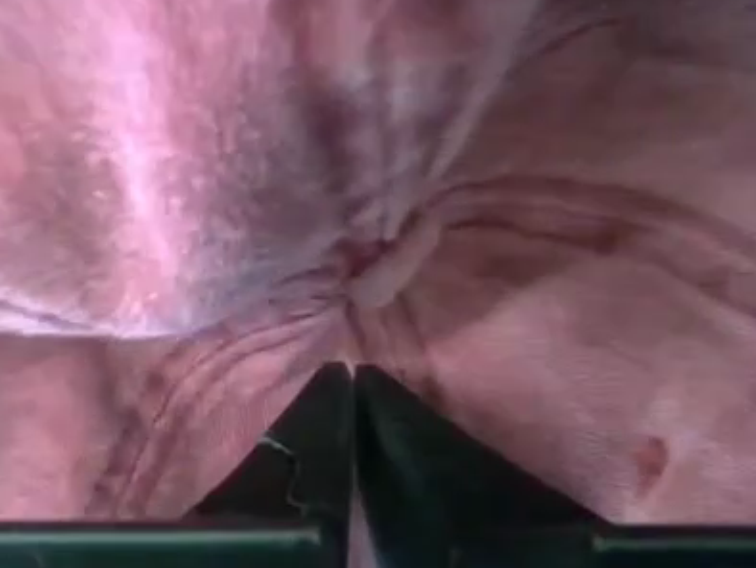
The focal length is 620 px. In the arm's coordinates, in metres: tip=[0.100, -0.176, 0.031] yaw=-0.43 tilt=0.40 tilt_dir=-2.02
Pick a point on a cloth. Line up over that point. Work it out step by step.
Cloth: pixel (655, 304)
Where the gripper would land: (352, 275)
Gap right in the image ≈ 0.059 m
Gap up in the image ≈ 0.004 m
Image right, in the arm's axes = (cos(yaw), sin(yaw)) = (cos(-0.43), sin(-0.43)) = (0.909, -0.417)
Image up, in the arm's axes = (-sin(yaw), cos(yaw)) = (0.417, 0.909)
Move = gap right × image right + gap up × image up = 0.059 × (0.909, -0.417) + 0.004 × (0.417, 0.909) = (0.055, -0.021) m
Target = tip + move = (0.100, -0.176) + (0.055, -0.021) = (0.155, -0.197) m
Distance to move = √(0.055² + (-0.021)²) = 0.059 m
Lined up before moving (within 0.02 m)? 0.059 ≥ 0.02, so no
